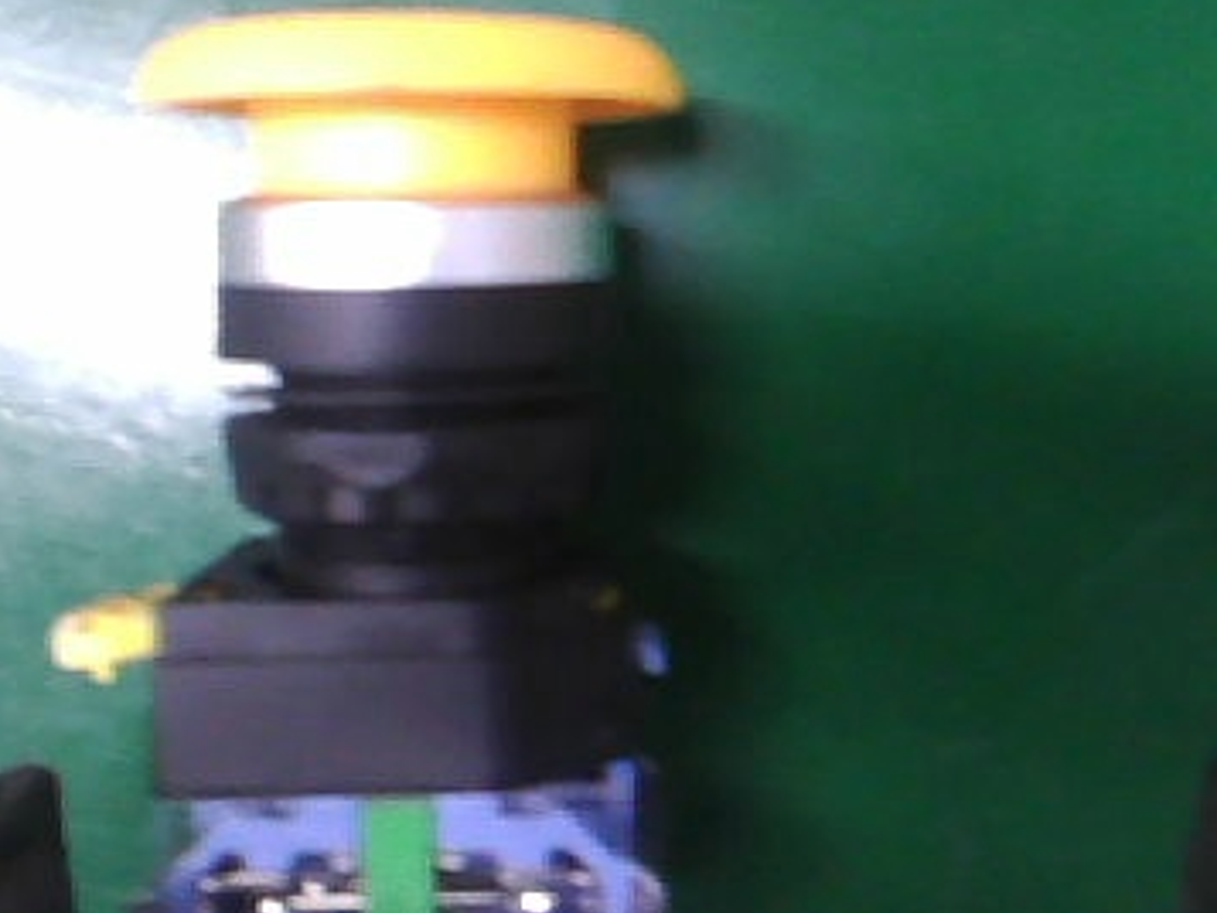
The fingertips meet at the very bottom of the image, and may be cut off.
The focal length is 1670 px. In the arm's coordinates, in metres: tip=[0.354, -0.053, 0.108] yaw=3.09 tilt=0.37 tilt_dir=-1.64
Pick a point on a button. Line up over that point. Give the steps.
Button: at (400, 580)
Spot straight below the gripper: (676, 894)
Offset right in the image ≈ -0.017 m
Offset up in the image ≈ 0.022 m
Image right, in the arm's axes = (cos(yaw), sin(yaw)) = (cos(3.09), sin(3.09)) = (-0.999, 0.052)
Image up, in the arm's axes = (-sin(yaw), cos(yaw)) = (-0.052, -0.999)
Move = offset right * image right + offset up * image up = -0.017 * (-0.999, 0.052) + 0.022 * (-0.052, -0.999) = (0.016, -0.023) m
Target = tip + move = (0.354, -0.053) + (0.016, -0.023) = (0.370, -0.076) m
Length of the move = sqrt(0.016^2 + (-0.023)^2) = 0.028 m
Lined up already (within 0.02 m)? 0.028 >= 0.02, so no
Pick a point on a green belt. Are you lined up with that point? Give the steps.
Green belt: at (1089, 338)
Spot straight below the gripper: (676, 894)
Offset right in the image ≈ 0.037 m
Offset up in the image ≈ 0.039 m
Image right, in the arm's axes = (cos(yaw), sin(yaw)) = (cos(3.09), sin(3.09)) = (-0.999, 0.052)
Image up, in the arm's axes = (-sin(yaw), cos(yaw)) = (-0.052, -0.999)
Move = offset right * image right + offset up * image up = 0.037 * (-0.999, 0.052) + 0.039 * (-0.052, -0.999) = (-0.039, -0.037) m
Target = tip + move = (0.354, -0.053) + (-0.039, -0.037) = (0.315, -0.090) m
Length of the move = sqrt((-0.039)^2 + (-0.037)^2) = 0.054 m
Lined up (within 0.02 m)? 0.054 >= 0.02, so no
